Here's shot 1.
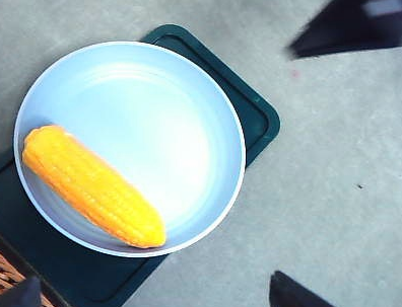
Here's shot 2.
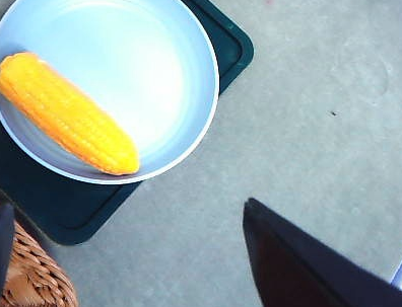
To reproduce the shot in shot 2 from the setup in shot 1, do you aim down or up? down
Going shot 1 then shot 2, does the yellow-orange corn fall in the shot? no
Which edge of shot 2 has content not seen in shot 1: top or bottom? bottom
